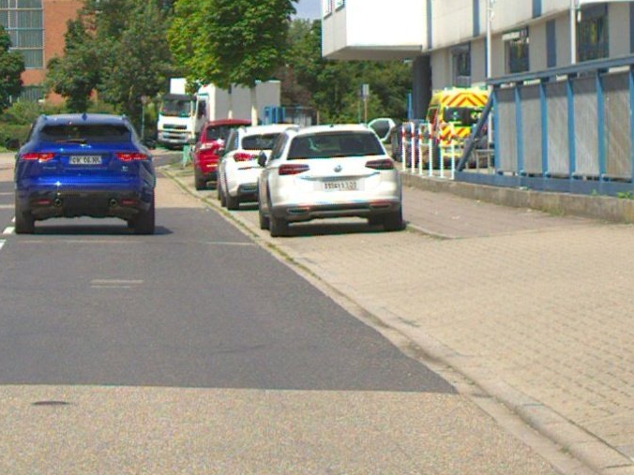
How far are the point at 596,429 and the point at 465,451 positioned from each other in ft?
3.80

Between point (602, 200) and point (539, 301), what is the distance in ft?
50.6

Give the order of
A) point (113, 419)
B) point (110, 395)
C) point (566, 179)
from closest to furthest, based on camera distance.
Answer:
point (113, 419)
point (110, 395)
point (566, 179)

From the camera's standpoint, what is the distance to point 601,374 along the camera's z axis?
20.2 m

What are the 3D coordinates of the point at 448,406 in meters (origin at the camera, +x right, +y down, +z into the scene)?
(0.77, 0.98, 18.91)

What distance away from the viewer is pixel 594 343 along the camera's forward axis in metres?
22.7

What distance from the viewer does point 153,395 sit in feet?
62.2

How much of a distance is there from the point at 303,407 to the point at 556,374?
9.32 ft

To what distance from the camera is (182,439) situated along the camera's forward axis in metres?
16.4

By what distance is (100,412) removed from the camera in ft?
58.9

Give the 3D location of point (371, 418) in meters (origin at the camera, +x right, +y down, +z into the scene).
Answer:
(0.30, 1.00, 17.88)

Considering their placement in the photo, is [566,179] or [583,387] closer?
[583,387]

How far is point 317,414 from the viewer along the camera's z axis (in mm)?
18047

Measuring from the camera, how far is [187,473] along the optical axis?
1484 centimetres

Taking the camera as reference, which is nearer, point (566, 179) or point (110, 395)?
point (110, 395)

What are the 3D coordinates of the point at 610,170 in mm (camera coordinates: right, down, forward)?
(3977, -918, 44030)

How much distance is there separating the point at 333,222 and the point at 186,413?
25966 millimetres

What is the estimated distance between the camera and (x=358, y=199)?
43.5 metres

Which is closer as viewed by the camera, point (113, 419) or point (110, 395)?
point (113, 419)

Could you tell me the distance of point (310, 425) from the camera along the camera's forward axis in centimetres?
1740

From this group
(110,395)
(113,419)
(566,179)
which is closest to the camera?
(113,419)

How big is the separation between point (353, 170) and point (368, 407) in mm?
25060

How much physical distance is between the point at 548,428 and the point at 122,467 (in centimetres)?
336
